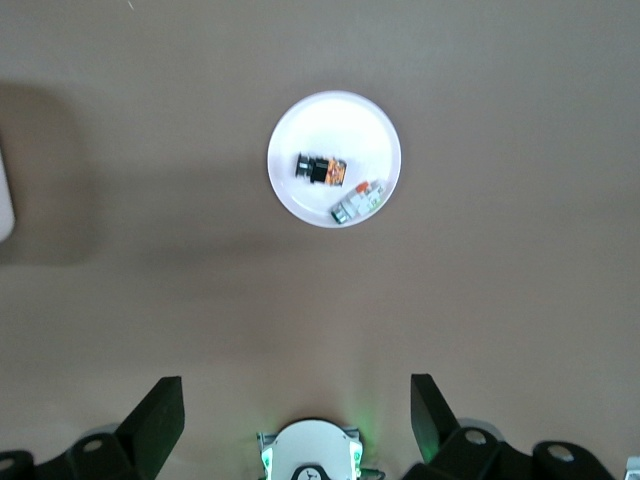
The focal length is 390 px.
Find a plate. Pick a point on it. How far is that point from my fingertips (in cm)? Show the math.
Where the fingertips would meet: pixel (296, 382), depth ~ 16.4 cm
Plate: pixel (336, 124), depth ~ 53.0 cm
Ahead = object depth - fingertip depth = 53.0 - 16.4 = 36.6 cm
Right of the fingertips ~ 3.1 cm
Down from the fingertips ~ -22.0 cm
Distance = sqrt(ahead**2 + right**2 + down**2) = sqrt(36.6**2 + 3.1**2 + (-22.0)**2) = 42.8 cm
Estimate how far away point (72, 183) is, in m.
0.54
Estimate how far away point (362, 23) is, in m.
0.49
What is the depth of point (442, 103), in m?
0.53
